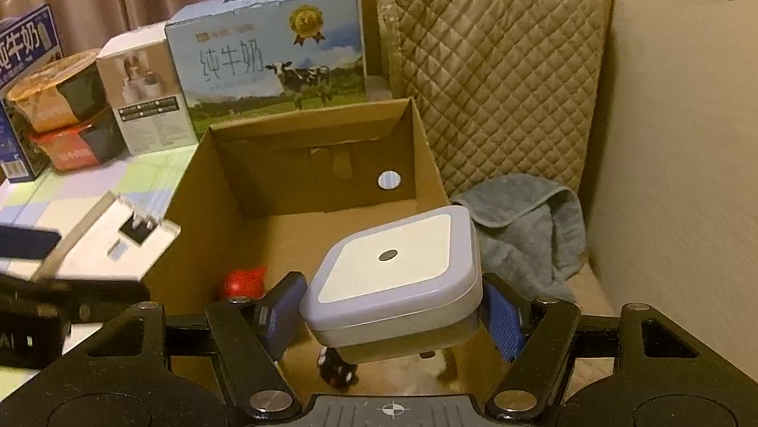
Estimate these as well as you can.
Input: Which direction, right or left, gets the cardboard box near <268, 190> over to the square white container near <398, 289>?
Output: Right.
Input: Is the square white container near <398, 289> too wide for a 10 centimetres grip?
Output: No.
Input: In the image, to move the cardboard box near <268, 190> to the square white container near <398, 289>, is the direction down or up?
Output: Down.
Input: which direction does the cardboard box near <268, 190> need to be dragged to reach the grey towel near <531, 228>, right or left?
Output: Right.
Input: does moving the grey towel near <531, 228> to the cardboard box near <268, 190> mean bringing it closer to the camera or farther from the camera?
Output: Closer.
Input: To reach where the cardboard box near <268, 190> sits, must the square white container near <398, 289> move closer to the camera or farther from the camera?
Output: Farther.
